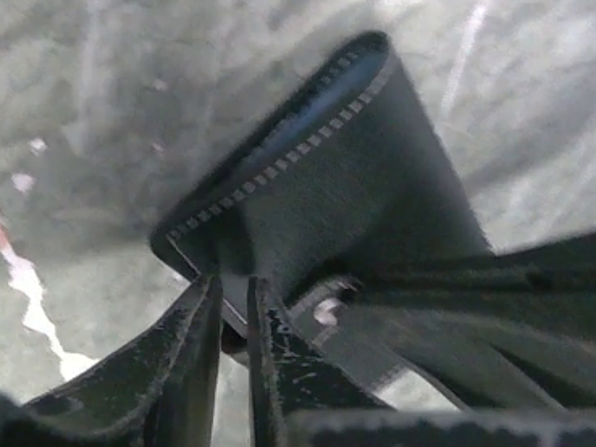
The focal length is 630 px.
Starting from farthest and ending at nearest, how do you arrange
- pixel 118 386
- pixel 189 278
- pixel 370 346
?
pixel 370 346 > pixel 189 278 > pixel 118 386

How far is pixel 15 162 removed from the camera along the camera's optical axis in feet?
0.42

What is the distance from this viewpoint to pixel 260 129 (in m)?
0.16

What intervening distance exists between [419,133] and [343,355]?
69mm

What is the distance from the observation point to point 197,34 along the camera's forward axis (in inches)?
5.32

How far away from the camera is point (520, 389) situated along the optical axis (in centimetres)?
16.2

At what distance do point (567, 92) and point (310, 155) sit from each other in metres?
0.12

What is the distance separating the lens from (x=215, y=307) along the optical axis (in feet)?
0.48

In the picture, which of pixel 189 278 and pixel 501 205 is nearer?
pixel 189 278

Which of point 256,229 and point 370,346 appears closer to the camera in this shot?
point 256,229

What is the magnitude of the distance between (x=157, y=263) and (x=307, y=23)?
0.231 feet

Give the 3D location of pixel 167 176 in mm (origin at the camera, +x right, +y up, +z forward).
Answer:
(-31, 11, 150)

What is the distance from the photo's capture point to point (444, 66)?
179 mm

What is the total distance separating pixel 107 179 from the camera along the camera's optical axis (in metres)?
0.14

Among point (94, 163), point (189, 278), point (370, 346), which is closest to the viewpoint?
point (94, 163)

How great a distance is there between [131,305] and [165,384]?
0.08m

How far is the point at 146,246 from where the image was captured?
6.19 inches

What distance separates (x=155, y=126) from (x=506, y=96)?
0.375 feet

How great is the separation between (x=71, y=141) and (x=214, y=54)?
1.44 inches

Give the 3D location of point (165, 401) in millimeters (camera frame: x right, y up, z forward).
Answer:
(-18, -24, 84)

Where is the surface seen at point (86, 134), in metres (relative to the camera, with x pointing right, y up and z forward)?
(-0.046, 0.019, 0.133)

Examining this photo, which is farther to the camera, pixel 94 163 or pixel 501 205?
pixel 501 205

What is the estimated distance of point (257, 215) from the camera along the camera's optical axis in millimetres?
149
